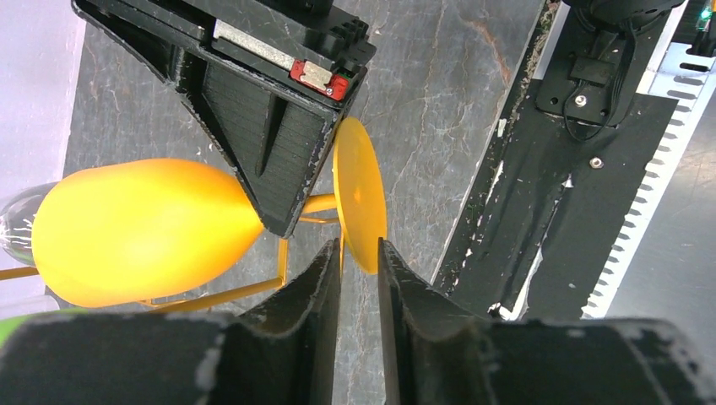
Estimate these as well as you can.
(1) How far does pixel (215, 154) lie from the point of view of this shot?
a) 26.3 cm
b) 50.7 cm
Solution: b)
(2) Does pixel (375, 262) fall at a range of less than 40 cm from the camera?
a) No
b) Yes
Solution: b)
(3) How far do you reckon pixel (215, 154) is from pixel (659, 164)?
a) 93.1 cm
b) 49.5 cm
Solution: b)
(4) Quick check: how far is pixel (456, 185) from pixel (375, 262)?
a) 5.6 cm
b) 11.2 cm
c) 2.9 cm
d) 22.0 cm
Solution: d)
